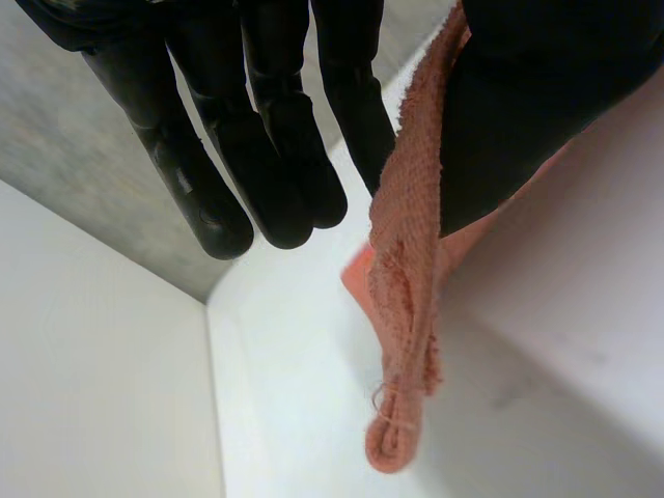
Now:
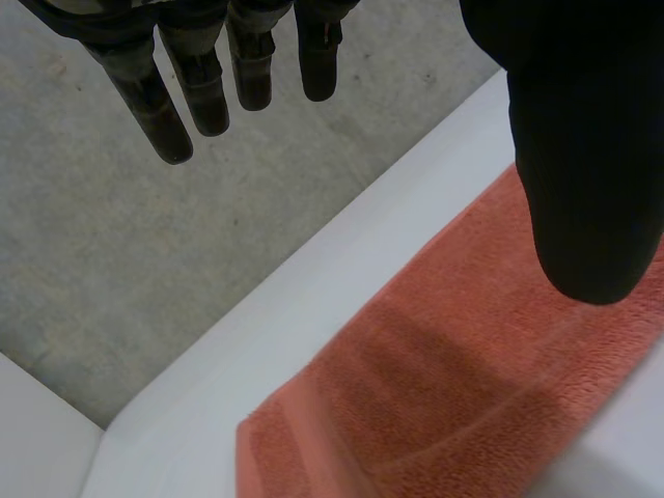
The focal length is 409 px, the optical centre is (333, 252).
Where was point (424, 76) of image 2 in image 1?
out of view
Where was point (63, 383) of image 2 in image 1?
[165, 271]
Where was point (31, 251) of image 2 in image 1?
[119, 164]
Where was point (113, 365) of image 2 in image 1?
[201, 254]
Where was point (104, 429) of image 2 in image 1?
[204, 302]
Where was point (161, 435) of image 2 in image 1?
[264, 296]
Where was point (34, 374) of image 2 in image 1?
[142, 265]
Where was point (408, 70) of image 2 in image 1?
out of view
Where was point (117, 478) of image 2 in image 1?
[238, 329]
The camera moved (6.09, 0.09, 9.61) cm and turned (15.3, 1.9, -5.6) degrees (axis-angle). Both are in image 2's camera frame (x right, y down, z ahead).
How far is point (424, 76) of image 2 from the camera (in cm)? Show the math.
In image 1: out of view, so can't triangulate
Depth ≈ 71.4 cm
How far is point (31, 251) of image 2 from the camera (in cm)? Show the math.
In image 1: (119, 164)
Lens distortion: small
Without the rotation = (119, 164) rotated by (-15.3, -1.9, 5.6) degrees = (112, 253)
Disparity in x = 112 − 31 = 81 px
Pixels from centre = 112 − 333 = -221 px
Depth = (focal length × move right − pixels from centre × move ahead) ÷ disparity = (409 × 6.09 − (-221) × 9.61) ÷ 81 = (2490.81 − (-2123.81)) ÷ 81 = 4614.62 ÷ 81 = 57.0 cm
